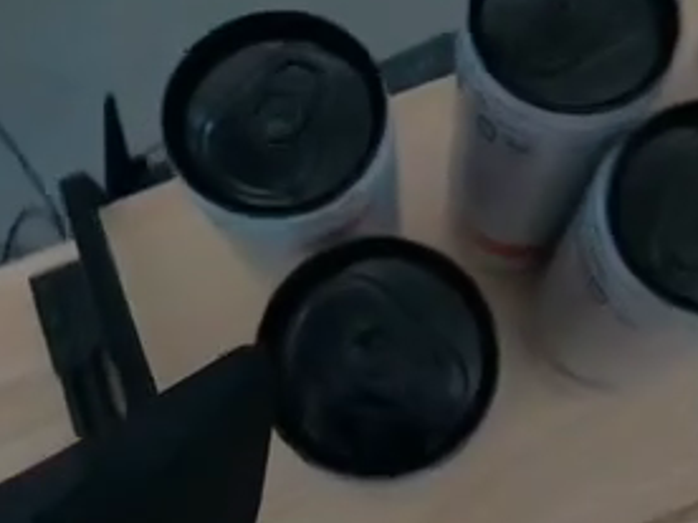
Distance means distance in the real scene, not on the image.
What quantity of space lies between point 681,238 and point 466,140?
80mm

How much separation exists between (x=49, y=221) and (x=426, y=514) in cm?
123.7

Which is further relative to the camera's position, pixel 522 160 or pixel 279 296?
pixel 522 160

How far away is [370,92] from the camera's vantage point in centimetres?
20.0

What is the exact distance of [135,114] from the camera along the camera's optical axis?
144.8 cm

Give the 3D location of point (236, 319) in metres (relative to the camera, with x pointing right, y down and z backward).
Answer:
(-0.046, 0.024, -0.347)

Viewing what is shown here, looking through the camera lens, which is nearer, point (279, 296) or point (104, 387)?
point (279, 296)

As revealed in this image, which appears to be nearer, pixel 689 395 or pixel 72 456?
pixel 72 456

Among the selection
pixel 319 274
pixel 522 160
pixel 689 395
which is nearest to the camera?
pixel 319 274

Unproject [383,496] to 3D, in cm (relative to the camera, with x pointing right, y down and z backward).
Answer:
(1.4, 9.3, -32.5)

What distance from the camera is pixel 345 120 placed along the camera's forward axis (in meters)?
0.20

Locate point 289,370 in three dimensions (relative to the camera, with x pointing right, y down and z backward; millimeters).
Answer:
(-13, 24, -184)

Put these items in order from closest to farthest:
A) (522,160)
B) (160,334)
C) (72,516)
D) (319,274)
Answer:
(72,516)
(319,274)
(522,160)
(160,334)

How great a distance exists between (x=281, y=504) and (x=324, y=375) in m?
0.16

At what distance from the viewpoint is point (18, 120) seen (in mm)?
1472

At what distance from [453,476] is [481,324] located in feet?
0.52

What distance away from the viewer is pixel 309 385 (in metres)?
0.18

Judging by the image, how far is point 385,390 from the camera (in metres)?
0.18

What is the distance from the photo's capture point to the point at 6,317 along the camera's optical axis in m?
0.51

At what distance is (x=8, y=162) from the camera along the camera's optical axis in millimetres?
1454

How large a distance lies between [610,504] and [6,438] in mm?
345

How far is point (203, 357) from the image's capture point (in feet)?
1.13

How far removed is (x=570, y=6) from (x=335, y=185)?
2.95 inches
